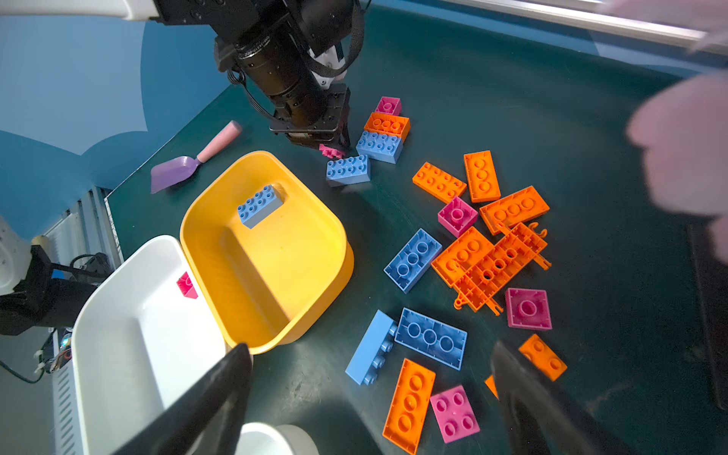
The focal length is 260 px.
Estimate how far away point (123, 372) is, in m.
0.323
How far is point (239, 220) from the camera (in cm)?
41.1
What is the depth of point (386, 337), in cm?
25.7
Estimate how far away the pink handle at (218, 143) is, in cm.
51.5
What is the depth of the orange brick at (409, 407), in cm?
23.8
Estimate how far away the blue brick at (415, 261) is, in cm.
28.5
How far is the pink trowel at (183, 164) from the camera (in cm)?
50.8
